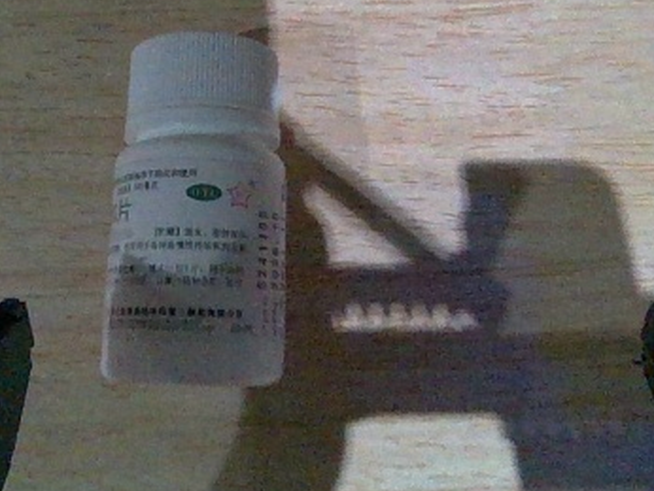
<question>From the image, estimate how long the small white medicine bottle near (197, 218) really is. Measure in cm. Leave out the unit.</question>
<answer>5.6</answer>
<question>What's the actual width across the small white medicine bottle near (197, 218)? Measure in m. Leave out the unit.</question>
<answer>0.028</answer>
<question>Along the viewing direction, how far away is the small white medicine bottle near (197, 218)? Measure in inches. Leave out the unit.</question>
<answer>4.6</answer>
